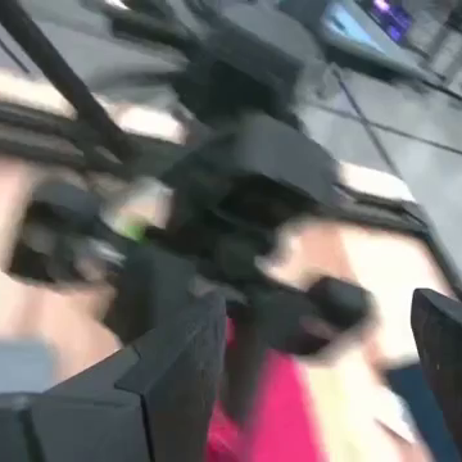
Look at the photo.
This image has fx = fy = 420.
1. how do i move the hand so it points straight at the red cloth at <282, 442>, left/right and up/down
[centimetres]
0.8 centimeters left / 25.7 centimeters down
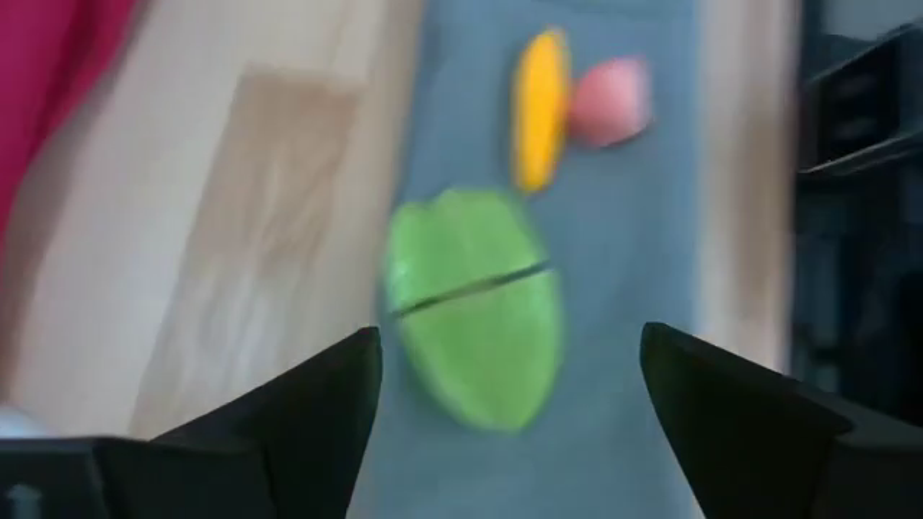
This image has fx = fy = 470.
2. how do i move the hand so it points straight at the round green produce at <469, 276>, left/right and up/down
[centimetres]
0.9 centimeters left / 0.4 centimeters up
